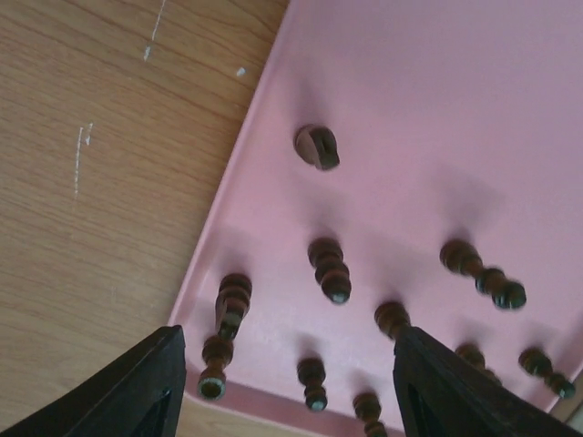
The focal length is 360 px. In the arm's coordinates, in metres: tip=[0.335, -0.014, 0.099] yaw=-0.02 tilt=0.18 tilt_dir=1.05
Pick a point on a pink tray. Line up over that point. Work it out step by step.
Pink tray: pixel (450, 99)
Spot straight below the gripper: (276, 243)
Offset right in the picture ≈ 0.081 m
Offset up in the picture ≈ 0.068 m
Picture right, in the arm's axes = (cos(yaw), sin(yaw)) = (cos(-0.02), sin(-0.02)) = (1.000, -0.020)
Picture up, in the arm's axes = (-sin(yaw), cos(yaw)) = (0.020, 1.000)
Move = offset right × picture right + offset up × picture up = 0.081 × (1.000, -0.020) + 0.068 × (0.020, 1.000) = (0.082, 0.066) m
New position = tip + move = (0.335, -0.014) + (0.082, 0.066) = (0.417, 0.052) m
Length of the move = √(0.082² + 0.066²) = 0.105 m
Lined up already (within 0.02 m)? 0.105 ≥ 0.02, so no
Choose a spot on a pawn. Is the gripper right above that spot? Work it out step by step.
Pawn: pixel (460, 259)
Spot straight below the gripper: (276, 243)
Offset right in the picture ≈ 0.089 m
Offset up in the picture ≈ -0.007 m
Picture right, in the arm's axes = (cos(yaw), sin(yaw)) = (cos(-0.02), sin(-0.02)) = (1.000, -0.020)
Picture up, in the arm's axes = (-sin(yaw), cos(yaw)) = (0.020, 1.000)
Move = offset right × picture right + offset up × picture up = 0.089 × (1.000, -0.020) + (-0.007) × (0.020, 1.000) = (0.089, -0.009) m
New position = tip + move = (0.335, -0.014) + (0.089, -0.009) = (0.424, -0.023) m
Length of the move = √(0.089² + (-0.009)²) = 0.089 m
Lined up (within 0.02 m)? 0.089 ≥ 0.02, so no
